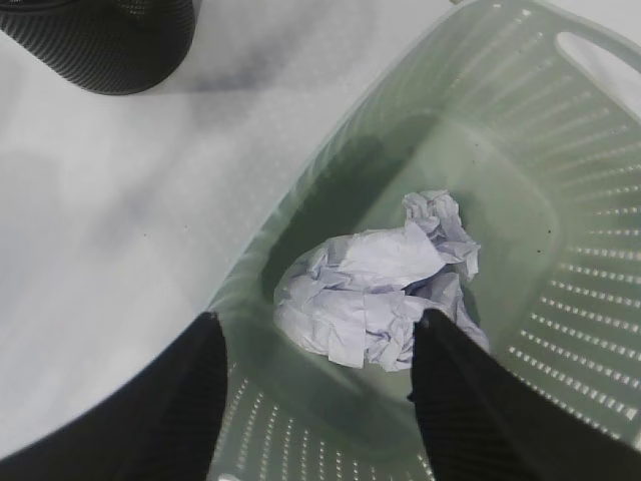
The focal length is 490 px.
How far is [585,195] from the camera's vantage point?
258mm

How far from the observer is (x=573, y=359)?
23.0cm

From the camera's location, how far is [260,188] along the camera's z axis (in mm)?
260

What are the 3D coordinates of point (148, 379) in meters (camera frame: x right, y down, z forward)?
(-0.030, 0.027, 0.086)

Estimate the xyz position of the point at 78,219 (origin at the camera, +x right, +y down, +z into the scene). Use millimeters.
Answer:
(-123, -1, 249)

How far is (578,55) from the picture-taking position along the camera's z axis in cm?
28.5

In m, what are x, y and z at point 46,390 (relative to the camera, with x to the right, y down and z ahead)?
(-0.137, 0.084, 0.246)

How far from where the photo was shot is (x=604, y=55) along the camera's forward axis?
0.286m

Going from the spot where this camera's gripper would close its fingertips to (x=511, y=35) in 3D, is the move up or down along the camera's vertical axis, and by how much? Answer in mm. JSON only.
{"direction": "up", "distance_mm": 101}

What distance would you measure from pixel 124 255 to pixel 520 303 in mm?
212

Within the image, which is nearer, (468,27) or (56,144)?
(468,27)

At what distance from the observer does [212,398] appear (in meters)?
0.104

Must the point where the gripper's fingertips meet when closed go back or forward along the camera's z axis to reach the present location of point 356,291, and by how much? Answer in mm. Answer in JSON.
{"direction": "forward", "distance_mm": 102}

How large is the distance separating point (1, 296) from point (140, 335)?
0.069 meters

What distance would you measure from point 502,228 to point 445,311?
2.79 inches

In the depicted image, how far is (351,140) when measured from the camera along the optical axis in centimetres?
25.1

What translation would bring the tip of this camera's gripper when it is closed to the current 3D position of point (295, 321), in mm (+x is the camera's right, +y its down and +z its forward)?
(-11, 21, 108)

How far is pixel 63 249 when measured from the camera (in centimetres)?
24.8

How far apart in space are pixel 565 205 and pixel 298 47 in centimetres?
16.8

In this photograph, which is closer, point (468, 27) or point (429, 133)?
point (468, 27)

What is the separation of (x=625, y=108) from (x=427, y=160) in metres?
0.096

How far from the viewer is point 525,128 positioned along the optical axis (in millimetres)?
251

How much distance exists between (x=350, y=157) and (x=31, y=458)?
8.32 inches

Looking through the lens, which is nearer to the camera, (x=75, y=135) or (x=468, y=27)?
(x=468, y=27)

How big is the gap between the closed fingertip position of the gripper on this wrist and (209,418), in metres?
0.033
